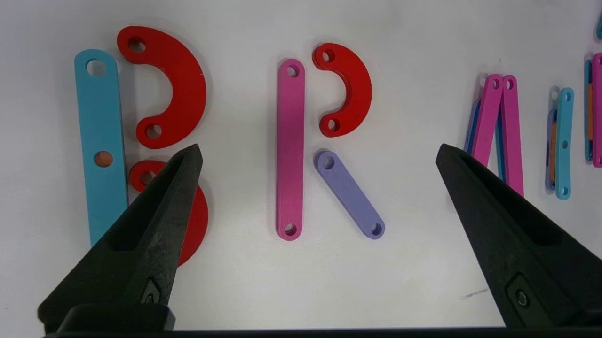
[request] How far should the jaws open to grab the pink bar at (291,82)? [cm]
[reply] 1.9 cm
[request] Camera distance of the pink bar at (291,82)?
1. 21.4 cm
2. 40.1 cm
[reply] 1
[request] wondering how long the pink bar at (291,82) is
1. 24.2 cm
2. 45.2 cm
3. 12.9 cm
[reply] 3
